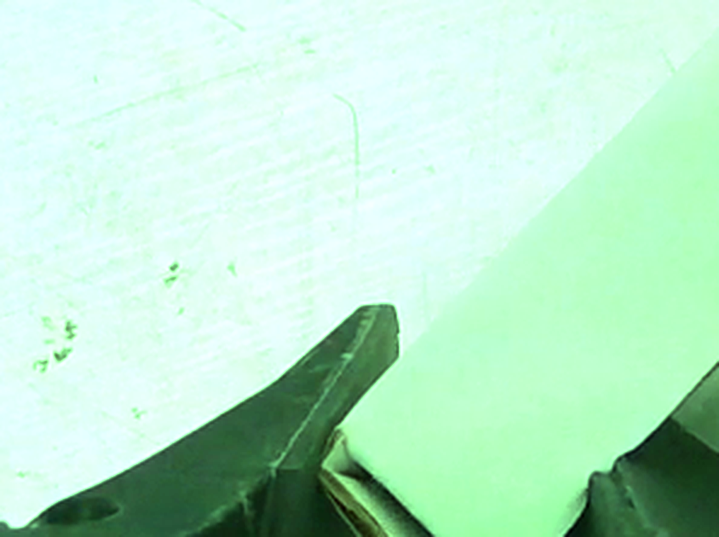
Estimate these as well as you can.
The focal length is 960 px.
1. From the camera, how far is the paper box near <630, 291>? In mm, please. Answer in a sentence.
The depth is 101 millimetres.
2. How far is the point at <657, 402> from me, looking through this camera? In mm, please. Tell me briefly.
Roughly 96 millimetres.
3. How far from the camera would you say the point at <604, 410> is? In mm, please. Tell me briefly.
Maybe 95 millimetres.
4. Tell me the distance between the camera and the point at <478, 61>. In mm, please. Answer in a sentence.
The camera is 202 millimetres from the point at <478, 61>.
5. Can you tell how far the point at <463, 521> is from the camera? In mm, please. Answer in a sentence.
It's roughly 97 millimetres from the lens.
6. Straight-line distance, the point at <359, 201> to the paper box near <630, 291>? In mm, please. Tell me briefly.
Close to 101 millimetres.
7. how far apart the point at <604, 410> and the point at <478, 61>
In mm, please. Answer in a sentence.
They're about 122 millimetres apart.
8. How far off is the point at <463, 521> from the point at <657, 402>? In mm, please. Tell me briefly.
Roughly 23 millimetres.
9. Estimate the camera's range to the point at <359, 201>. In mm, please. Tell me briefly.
Estimated at 196 millimetres.
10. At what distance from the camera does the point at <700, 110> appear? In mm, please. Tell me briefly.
About 104 millimetres from the camera.
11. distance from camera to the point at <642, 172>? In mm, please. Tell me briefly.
Somewhere near 105 millimetres.
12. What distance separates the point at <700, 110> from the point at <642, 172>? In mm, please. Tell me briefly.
Looks like 10 millimetres.
